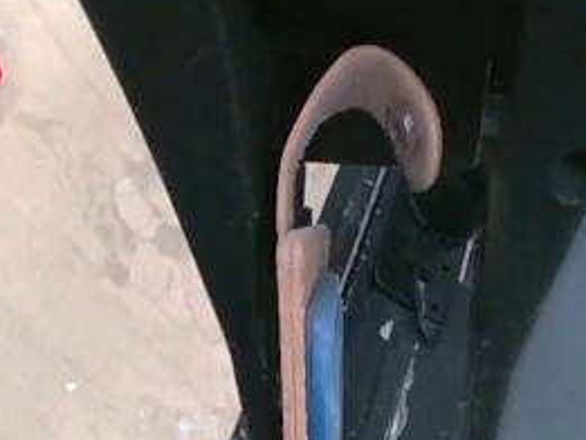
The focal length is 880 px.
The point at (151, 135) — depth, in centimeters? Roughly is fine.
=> 14 cm
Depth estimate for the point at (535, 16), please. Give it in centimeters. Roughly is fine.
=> 12 cm
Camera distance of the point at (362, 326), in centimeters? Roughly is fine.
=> 61 cm
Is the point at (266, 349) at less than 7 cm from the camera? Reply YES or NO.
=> NO
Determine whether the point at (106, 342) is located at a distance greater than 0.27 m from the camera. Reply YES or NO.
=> YES
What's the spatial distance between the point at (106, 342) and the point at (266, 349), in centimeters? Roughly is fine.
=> 37 cm
